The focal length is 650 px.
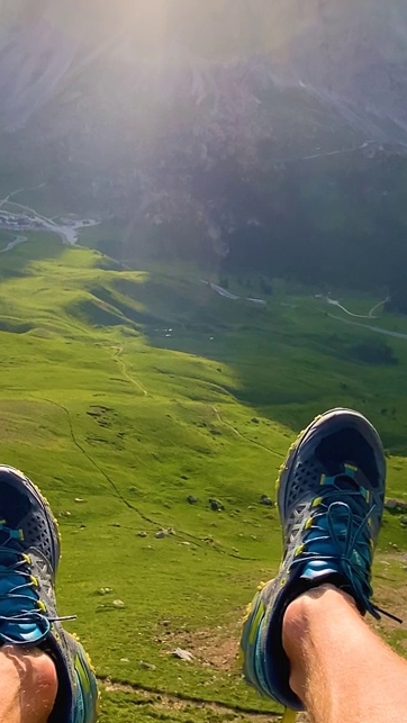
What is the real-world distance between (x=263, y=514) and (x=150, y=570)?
2152 cm

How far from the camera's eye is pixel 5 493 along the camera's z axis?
10.2 m

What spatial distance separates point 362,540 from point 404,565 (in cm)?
5025

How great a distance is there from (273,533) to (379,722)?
53872mm

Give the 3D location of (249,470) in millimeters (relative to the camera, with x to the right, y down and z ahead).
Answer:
(4817, 12233, 69855)

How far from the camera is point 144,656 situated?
25.2 metres

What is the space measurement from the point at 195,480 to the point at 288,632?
195ft

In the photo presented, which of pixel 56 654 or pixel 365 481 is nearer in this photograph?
pixel 56 654

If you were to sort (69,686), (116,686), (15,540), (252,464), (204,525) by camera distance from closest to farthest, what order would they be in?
(69,686)
(15,540)
(116,686)
(204,525)
(252,464)

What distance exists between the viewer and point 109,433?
68693 millimetres

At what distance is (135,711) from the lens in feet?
61.7

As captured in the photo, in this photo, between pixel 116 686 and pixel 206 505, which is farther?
pixel 206 505

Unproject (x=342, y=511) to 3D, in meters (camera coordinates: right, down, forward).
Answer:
(1.89, 2.11, 8.91)

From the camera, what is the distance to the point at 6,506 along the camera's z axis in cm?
997

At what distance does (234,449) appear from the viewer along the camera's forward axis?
76476 millimetres

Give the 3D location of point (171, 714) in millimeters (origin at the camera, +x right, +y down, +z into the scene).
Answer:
(-992, 11032, 19164)

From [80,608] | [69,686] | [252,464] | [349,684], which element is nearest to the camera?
[349,684]

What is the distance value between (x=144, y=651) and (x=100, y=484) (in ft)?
109

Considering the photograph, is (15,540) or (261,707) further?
(261,707)

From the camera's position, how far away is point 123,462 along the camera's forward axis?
64.1m

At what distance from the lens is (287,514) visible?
10027mm

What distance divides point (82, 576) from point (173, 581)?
5.59m

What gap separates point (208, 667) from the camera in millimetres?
25277
